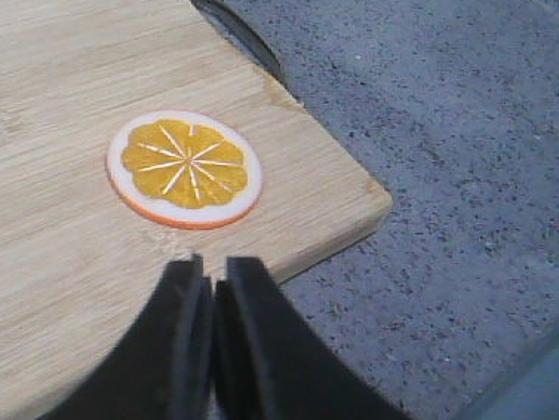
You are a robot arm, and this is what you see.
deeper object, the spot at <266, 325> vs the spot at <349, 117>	The spot at <349, 117>.
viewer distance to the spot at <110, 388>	3 in.
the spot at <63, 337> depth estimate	9 in.
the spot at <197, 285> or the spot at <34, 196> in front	The spot at <197, 285>.
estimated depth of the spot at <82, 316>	9 in.
